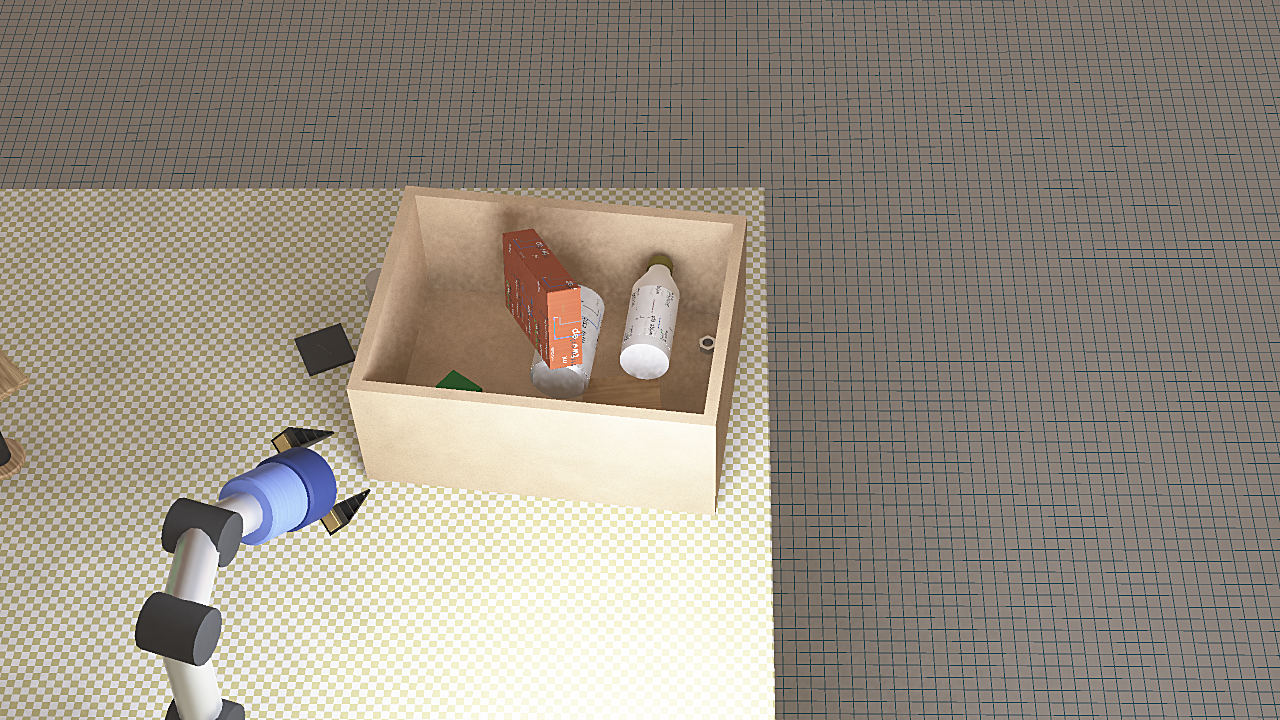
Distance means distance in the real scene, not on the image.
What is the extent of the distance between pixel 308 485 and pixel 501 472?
0.259m

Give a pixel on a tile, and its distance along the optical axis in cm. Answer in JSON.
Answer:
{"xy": [325, 349], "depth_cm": 244.6}

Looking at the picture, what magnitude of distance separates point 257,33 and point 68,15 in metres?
0.358

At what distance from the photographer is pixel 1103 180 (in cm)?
341.2

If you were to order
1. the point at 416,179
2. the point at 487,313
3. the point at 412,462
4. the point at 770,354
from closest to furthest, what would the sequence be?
the point at 412,462 → the point at 487,313 → the point at 770,354 → the point at 416,179

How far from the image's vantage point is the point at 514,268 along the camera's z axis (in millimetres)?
2289

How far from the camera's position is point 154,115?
140.48 inches

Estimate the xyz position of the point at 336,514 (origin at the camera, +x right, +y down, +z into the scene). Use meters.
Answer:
(-0.321, 0.163, 2.161)

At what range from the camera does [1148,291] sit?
3262 mm

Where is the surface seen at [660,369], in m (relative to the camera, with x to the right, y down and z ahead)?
(0.023, 0.011, 2.281)

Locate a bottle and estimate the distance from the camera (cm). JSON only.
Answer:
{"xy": [651, 321], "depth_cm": 228.2}

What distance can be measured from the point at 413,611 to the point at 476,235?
1.523 feet

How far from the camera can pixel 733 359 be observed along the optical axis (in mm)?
2344

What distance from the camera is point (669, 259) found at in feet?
7.808

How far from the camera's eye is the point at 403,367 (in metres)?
2.400

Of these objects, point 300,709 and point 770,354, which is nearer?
point 300,709

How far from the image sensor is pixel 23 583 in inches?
89.02

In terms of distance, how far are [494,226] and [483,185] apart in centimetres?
106.1

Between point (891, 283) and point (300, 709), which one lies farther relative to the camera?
point (891, 283)
